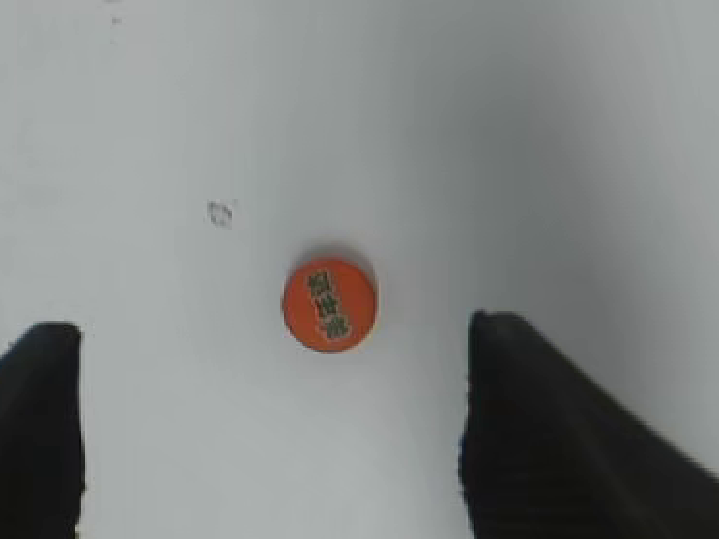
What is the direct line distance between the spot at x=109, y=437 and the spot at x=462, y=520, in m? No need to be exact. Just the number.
0.11
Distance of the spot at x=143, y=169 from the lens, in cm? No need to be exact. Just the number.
30
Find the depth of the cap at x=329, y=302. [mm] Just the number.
276
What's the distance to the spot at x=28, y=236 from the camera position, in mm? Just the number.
297
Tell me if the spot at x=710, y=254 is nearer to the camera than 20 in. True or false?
true
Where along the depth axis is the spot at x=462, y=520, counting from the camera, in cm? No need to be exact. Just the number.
29
